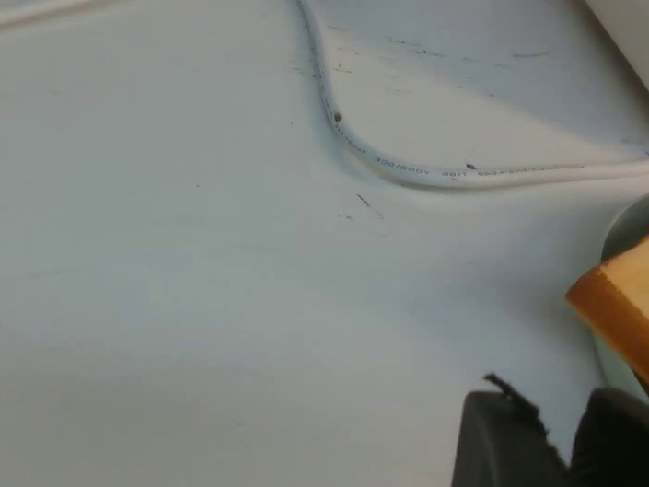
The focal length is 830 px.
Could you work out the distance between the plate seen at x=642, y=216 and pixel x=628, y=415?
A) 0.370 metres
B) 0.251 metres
B
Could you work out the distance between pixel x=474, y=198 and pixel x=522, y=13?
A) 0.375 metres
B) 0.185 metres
B
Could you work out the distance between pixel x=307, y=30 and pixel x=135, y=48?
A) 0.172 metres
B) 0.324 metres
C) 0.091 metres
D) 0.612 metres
C
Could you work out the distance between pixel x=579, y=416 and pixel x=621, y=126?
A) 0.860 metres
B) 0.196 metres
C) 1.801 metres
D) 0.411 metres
B
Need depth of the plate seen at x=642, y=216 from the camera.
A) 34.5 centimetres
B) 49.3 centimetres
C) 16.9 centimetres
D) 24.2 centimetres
A
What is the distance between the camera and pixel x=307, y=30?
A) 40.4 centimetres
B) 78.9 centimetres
A
